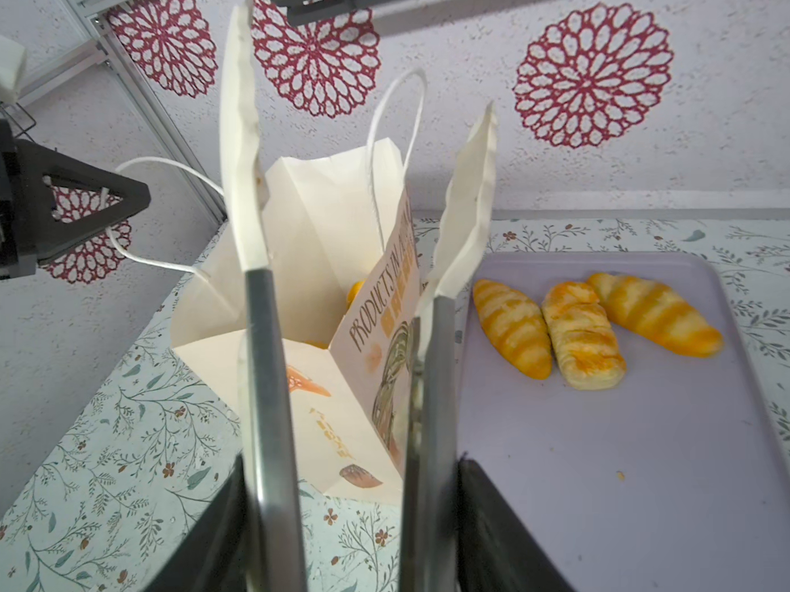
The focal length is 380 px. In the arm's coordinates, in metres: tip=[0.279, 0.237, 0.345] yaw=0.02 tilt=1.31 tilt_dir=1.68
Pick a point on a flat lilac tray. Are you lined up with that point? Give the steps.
Flat lilac tray: pixel (645, 493)
Where the gripper would land if lowered vertically: (356, 482)
Error right in the picture ≈ 0.147 m
Error up in the picture ≈ 0.079 m (measured in the arm's xy plane; from this camera angle, the point appears below the landing spot)
Picture right, in the arm's axes = (cos(yaw), sin(yaw)) = (cos(0.02), sin(0.02)) = (1.000, 0.020)
Picture up, in the arm's axes = (-sin(yaw), cos(yaw)) = (-0.020, 1.000)
Move = error right · picture right + error up · picture up = 0.147 · (1.000, 0.020) + 0.079 · (-0.020, 1.000) = (0.145, 0.082) m
Target = tip + move = (0.279, 0.237) + (0.145, 0.082) = (0.424, 0.319) m
Length of the move = √(0.145² + 0.082²) = 0.167 m
Lined up (within 0.02 m)? 0.167 ≥ 0.02, so no
